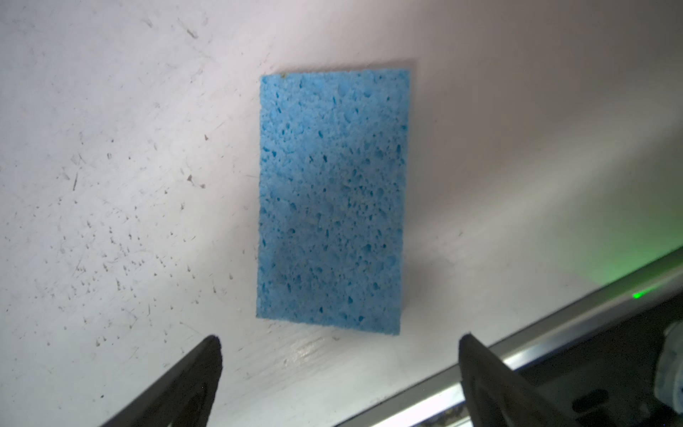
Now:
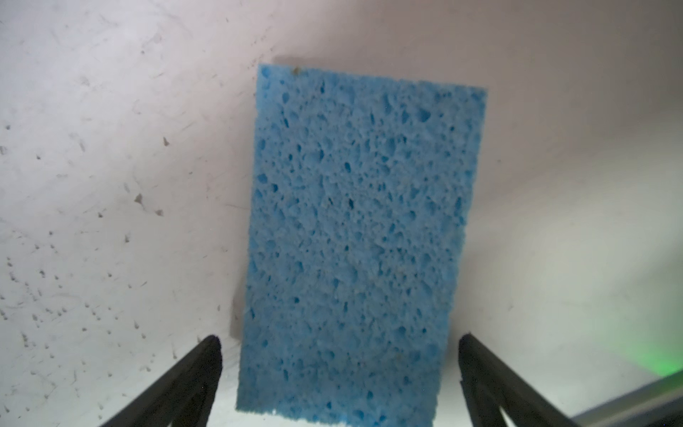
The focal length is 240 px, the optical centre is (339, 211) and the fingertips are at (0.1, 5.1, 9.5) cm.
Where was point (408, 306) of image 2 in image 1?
[371, 228]
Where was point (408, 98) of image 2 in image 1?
[357, 83]
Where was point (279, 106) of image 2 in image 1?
[274, 100]
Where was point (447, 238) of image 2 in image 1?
[393, 175]
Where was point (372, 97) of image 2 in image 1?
[333, 86]
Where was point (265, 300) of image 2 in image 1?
[272, 232]
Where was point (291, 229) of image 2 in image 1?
[286, 181]
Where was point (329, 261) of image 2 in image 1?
[313, 200]
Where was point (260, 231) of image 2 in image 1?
[266, 185]
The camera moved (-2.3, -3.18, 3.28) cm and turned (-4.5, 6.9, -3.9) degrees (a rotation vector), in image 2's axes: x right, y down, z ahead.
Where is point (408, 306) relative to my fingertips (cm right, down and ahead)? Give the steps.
In image 1: (371, 228)
Lens distortion: small
Corrected for the turn = (371, 228) rotated by (4.5, -6.9, 3.9) degrees = (341, 210)
Disparity in y = 210 - 306 = -96 px
Pixels from centre = 210 - 211 = -1 px
Depth = (focal length * move down - pixels from centre * move ahead) / disparity = (240 * (-3.18) - (-1) * 3.28) / (-96) = (-763.2 - (-3.28)) / (-96) = -759.92 / (-96) = 7.9 cm
Right of the camera ~ 2.3 cm
Down from the camera ~ 2.9 cm
From the fingertips = (right, down, depth) - fingertips = (2.3, 2.9, 7.9) - (0.1, 5.1, 9.5) = (2.2, -2.2, -1.6) cm
Would closing now pinch that exact spot? no
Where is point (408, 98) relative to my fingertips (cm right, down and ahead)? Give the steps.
In image 1: (357, 83)
Lens distortion: small
Corrected for the turn = (357, 83) rotated by (4.5, -6.9, 3.9) degrees = (338, 59)
Disparity in x = 338 - 408 = -70 px
Pixels from centre = 338 - 339 = -1 px
Depth = (focal length * move right - pixels from centre * move ahead) / disparity = (240 * (-2.3) - (-1) * 3.28) / (-70) = (-552 - (-3.28)) / (-70) = -548.72 / (-70) = 7.8 cm
Right of the camera ~ 2.3 cm
Down from the camera ~ -3.4 cm
From the fingertips = (right, down, depth) - fingertips = (2.3, -3.4, 7.8) - (0.1, 5.1, 9.5) = (2.2, -8.5, -1.7) cm
Would closing now pinch that exact spot? no
